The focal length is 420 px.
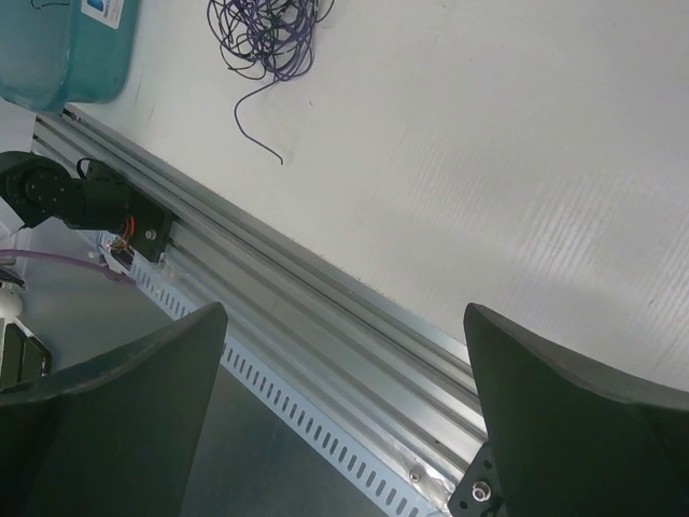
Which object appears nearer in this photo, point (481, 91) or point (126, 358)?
point (126, 358)

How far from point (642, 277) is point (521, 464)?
8.89 inches

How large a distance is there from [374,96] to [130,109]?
1.179ft

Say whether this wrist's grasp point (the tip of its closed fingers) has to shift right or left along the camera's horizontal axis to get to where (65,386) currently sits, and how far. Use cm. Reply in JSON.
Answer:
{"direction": "left", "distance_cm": 4.8}

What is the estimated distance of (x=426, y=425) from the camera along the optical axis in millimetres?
341

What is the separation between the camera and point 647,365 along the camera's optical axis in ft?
0.876

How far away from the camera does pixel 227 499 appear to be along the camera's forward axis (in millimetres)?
463

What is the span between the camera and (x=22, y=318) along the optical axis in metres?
0.752

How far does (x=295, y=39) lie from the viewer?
39.6 cm

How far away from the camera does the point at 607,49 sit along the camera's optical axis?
0.272 meters

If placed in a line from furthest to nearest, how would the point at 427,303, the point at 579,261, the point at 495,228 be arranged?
the point at 427,303 → the point at 495,228 → the point at 579,261

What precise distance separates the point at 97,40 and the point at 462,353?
54.6 cm

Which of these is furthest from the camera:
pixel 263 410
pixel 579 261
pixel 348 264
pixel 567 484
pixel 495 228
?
pixel 263 410

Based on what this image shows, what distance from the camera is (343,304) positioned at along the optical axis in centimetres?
38.4

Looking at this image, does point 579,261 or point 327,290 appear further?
point 327,290

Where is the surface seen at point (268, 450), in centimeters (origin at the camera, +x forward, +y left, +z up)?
(43.3, 8.1, -19.9)

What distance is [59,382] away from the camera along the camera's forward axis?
76 mm

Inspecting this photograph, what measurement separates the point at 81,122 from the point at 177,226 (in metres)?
0.281

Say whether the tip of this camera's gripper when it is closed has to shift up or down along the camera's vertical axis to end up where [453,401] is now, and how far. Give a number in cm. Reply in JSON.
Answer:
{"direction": "down", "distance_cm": 9.5}

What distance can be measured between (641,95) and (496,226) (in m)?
0.119

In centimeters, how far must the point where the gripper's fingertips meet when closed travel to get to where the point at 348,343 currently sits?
23.7

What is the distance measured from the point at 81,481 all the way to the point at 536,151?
309 millimetres

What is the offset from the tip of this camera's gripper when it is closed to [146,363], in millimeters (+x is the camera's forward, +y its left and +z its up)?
(-58, 42, -5)

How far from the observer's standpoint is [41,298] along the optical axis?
0.707 metres

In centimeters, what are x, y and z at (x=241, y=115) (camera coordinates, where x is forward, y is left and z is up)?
(44.0, 11.0, 15.0)

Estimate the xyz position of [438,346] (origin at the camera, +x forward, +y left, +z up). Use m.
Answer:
(0.337, -0.074, -0.070)

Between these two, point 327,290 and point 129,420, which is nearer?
point 129,420
